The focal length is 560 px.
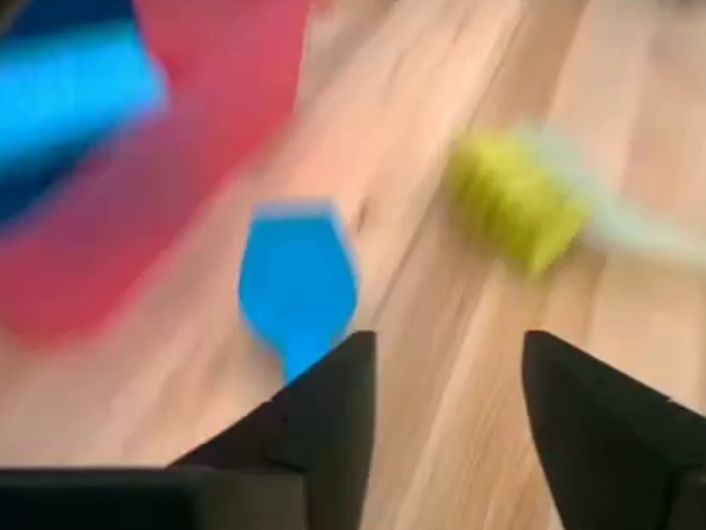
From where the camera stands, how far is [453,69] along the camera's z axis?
1.008ft

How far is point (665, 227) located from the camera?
0.792ft

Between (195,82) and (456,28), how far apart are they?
7.85 inches

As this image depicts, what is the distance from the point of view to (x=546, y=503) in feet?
0.56

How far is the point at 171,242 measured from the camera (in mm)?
221

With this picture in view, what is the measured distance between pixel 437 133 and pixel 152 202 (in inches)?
5.56

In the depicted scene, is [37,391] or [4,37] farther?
[4,37]

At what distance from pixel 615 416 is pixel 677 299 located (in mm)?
181

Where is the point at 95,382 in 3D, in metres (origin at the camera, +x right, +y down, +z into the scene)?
(-0.084, 0.039, 0.192)

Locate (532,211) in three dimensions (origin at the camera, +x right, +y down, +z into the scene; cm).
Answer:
(7.1, -2.1, 21.4)

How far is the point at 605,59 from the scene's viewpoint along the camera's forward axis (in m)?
0.32

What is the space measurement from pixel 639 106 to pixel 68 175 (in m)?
0.28

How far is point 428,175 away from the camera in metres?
0.26

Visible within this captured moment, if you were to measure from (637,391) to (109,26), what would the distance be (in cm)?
27.3

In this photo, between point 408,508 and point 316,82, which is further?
point 316,82

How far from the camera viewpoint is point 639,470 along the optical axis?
0.06m

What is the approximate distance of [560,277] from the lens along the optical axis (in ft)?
0.73

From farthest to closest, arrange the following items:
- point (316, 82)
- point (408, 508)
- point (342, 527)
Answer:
point (316, 82)
point (408, 508)
point (342, 527)

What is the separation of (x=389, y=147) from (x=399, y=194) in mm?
31

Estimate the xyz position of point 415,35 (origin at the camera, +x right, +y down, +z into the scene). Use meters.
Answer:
(0.037, -0.135, 0.326)

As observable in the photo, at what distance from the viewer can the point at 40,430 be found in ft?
0.59

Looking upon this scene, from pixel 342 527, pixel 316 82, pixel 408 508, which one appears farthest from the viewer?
pixel 316 82

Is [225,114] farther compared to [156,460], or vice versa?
[225,114]
